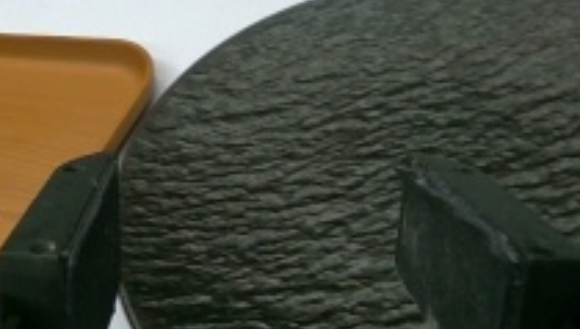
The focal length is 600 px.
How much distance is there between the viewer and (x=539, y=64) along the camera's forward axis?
0.229 meters

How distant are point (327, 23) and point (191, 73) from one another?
0.203 ft

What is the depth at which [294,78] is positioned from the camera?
0.244 m

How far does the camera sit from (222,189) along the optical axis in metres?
0.208

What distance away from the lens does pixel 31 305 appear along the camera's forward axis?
69mm

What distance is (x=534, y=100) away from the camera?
22.0 cm

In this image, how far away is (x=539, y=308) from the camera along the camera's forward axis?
75 millimetres

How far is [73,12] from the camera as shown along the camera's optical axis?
341 mm

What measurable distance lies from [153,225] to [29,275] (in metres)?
0.126

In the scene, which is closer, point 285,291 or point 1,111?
point 285,291

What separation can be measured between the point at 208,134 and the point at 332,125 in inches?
1.83

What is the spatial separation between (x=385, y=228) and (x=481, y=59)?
8.4 centimetres

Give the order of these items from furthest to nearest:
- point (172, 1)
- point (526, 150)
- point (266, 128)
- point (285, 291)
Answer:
point (172, 1)
point (266, 128)
point (526, 150)
point (285, 291)

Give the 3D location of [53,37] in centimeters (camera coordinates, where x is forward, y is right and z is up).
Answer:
(29.9, -12.3, 6.6)

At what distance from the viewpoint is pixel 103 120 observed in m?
0.260

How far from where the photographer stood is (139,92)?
25.6 cm

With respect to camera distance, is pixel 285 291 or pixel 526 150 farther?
pixel 526 150

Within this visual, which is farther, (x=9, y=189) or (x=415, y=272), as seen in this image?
(x=9, y=189)

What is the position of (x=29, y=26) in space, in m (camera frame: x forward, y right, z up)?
(0.339, -0.155, 0.082)

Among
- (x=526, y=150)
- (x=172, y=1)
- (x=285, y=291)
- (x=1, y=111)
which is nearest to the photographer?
(x=285, y=291)

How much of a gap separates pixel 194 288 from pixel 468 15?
15.7 cm

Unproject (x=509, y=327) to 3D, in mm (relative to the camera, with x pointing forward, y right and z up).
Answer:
(76, 26, -20)

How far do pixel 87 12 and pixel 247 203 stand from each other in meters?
0.198
